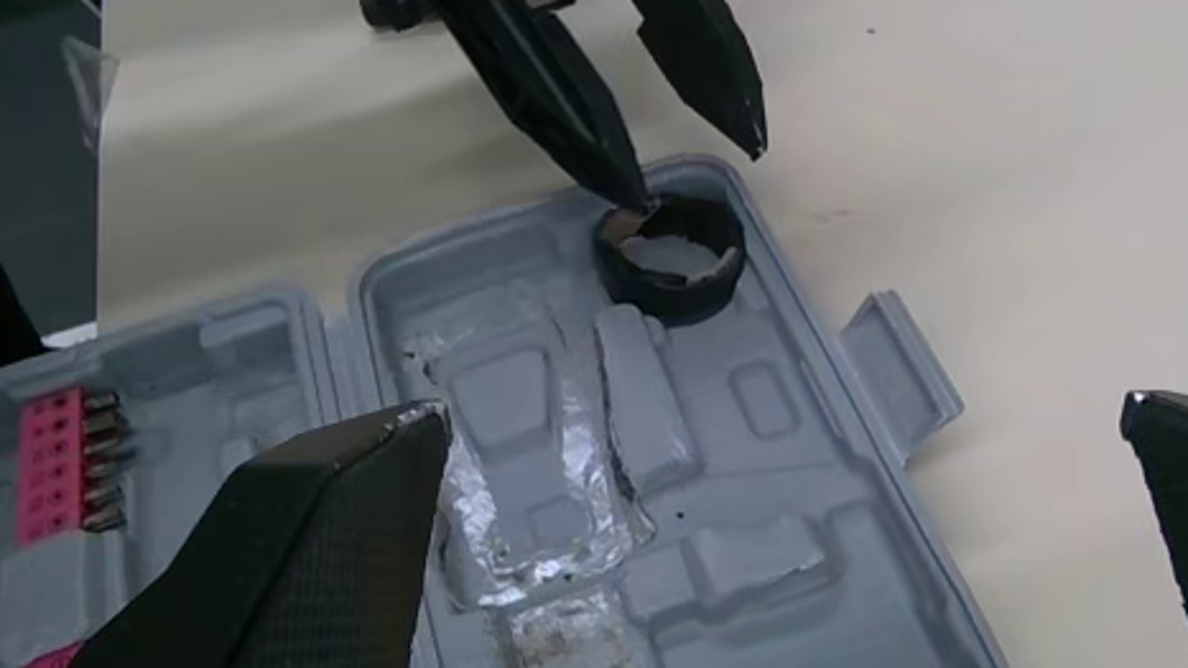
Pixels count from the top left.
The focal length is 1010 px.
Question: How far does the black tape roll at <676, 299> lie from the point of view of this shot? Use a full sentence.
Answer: Along the camera's viewing axis, the black tape roll at <676, 299> is 282 mm out.

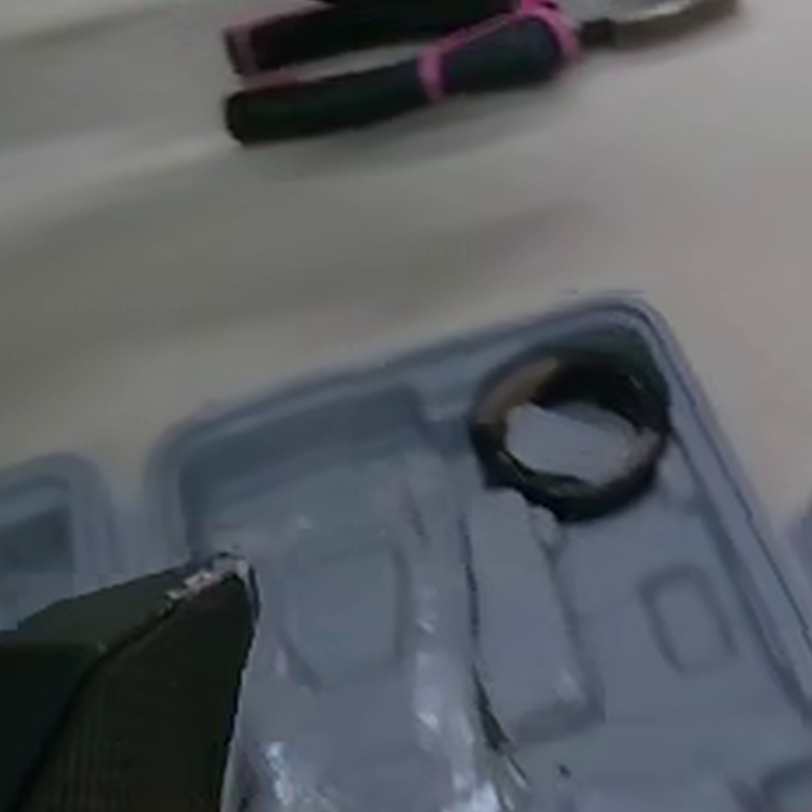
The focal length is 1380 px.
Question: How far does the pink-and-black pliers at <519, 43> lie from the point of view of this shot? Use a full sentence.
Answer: Along the camera's viewing axis, the pink-and-black pliers at <519, 43> is 403 mm out.

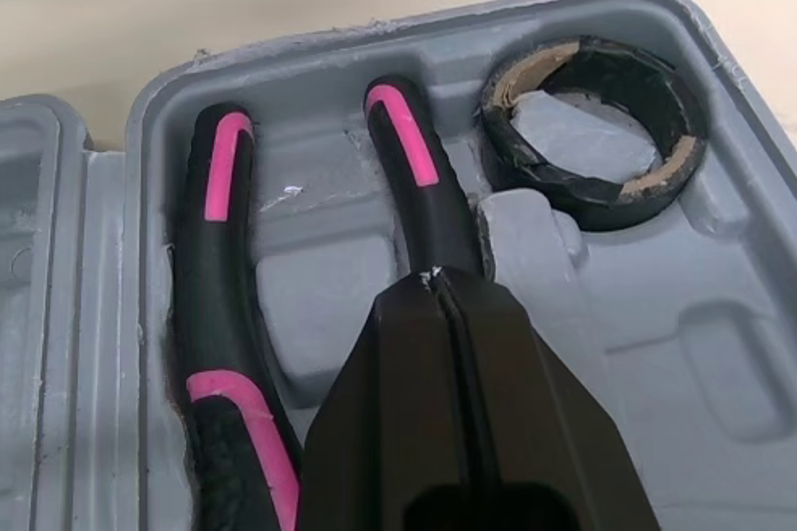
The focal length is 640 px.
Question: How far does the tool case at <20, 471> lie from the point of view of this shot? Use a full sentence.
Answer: Along the camera's viewing axis, the tool case at <20, 471> is 98 mm out.

